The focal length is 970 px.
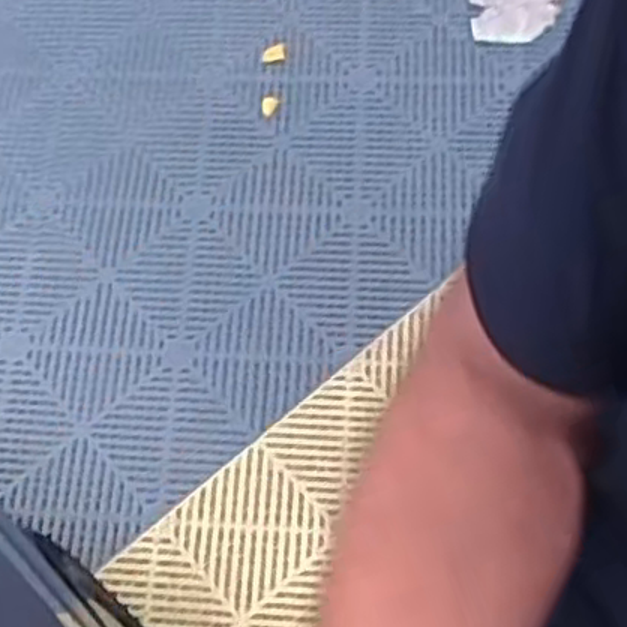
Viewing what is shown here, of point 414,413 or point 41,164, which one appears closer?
point 414,413

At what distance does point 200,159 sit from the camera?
1.690 m

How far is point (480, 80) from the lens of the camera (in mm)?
1691

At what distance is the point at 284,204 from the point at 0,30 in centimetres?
63.5

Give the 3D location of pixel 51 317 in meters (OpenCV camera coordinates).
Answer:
(-0.426, 0.006, 1.558)

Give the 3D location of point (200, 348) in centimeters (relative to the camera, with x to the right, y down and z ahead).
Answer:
(-18.2, 5.7, 154.7)

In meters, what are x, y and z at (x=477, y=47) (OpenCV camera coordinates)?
(0.282, -0.458, 1.719)

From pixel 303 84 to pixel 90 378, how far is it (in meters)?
0.644

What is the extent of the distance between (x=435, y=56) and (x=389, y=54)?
0.264 feet

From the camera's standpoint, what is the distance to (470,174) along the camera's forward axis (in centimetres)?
163.4

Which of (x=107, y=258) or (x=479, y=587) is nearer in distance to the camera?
(x=479, y=587)

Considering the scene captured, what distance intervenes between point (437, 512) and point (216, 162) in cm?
137.6

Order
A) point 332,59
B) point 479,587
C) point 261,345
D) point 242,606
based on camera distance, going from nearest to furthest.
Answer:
point 479,587 < point 242,606 < point 261,345 < point 332,59

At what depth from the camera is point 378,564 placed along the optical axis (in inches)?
14.54

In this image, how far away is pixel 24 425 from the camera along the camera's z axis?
1489mm

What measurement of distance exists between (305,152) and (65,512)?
725 mm

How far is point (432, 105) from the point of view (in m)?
1.685

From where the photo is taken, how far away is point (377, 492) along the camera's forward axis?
0.378m

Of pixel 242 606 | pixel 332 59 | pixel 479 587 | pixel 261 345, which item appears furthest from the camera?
pixel 332 59

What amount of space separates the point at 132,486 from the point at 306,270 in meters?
0.451

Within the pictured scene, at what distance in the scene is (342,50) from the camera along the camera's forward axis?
1.760m

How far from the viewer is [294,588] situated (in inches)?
54.61

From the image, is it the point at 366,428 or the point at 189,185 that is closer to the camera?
the point at 366,428
